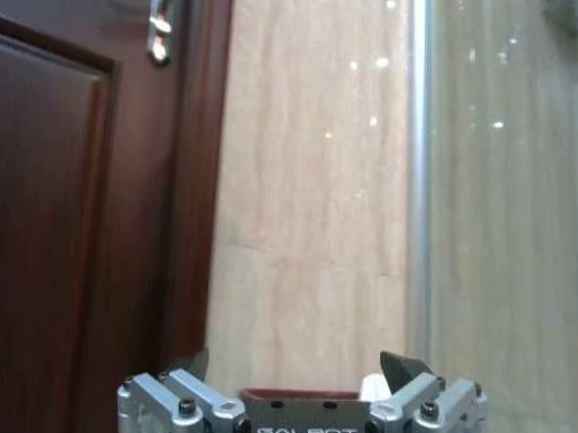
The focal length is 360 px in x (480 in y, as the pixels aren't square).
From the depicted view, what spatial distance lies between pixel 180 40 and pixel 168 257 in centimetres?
36.7

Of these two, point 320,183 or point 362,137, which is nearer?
point 320,183

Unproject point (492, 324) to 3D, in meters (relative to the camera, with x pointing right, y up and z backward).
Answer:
(0.417, -0.167, -0.740)

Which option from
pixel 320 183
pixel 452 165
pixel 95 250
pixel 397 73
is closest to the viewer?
pixel 95 250

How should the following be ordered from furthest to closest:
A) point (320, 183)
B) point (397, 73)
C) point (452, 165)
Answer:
point (397, 73) → point (452, 165) → point (320, 183)

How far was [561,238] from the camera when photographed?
0.657 m

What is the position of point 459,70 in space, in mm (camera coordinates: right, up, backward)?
(418, 267, -909)

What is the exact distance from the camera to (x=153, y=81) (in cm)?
77.3

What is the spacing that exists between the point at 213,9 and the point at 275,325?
1.619ft

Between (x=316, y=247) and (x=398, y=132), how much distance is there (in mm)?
343

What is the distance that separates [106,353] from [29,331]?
131 mm

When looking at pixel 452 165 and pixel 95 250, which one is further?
pixel 452 165

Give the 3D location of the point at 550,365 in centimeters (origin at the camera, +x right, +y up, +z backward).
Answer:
(46.2, -19.8, -63.8)

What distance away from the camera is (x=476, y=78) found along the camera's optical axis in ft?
2.834

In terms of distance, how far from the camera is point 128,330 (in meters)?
0.687

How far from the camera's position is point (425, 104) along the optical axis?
37.68 inches

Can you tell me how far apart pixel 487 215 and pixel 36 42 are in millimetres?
946

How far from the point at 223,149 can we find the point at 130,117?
206 mm

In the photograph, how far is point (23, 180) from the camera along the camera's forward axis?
0.644 m

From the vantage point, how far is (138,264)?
71.0 cm

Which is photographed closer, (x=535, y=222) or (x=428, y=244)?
(x=535, y=222)

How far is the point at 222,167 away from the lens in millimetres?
711

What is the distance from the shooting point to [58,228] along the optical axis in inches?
25.92
